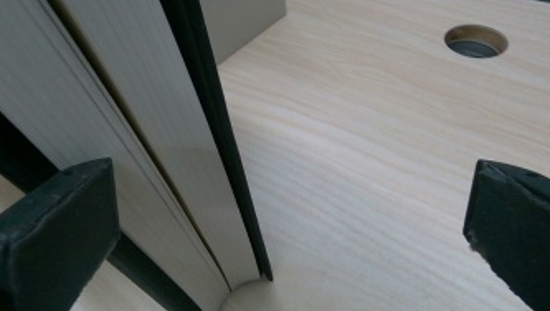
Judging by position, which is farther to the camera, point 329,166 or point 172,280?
point 329,166

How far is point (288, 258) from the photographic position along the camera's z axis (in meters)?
0.213

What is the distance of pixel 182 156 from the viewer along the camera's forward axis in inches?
4.08

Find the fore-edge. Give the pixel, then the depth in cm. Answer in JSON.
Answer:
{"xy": [111, 106], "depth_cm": 8.1}

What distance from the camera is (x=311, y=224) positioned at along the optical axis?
0.226m

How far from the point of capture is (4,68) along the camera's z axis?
0.063 metres

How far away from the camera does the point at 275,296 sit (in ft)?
0.659

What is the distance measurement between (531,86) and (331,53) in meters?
0.155

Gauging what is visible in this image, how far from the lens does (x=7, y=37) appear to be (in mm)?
61

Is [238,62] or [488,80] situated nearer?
[488,80]

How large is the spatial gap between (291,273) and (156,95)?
0.151m

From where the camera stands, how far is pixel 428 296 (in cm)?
19.4

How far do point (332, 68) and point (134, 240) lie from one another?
0.803 ft

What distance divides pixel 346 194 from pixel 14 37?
20.4 centimetres

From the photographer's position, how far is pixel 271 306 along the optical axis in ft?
0.649

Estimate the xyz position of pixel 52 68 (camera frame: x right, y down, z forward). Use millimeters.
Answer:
(-44, -17, 68)

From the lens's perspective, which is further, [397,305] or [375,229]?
[375,229]

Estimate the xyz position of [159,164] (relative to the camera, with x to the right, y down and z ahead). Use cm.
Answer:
(-3.3, 0.3, 10.0)
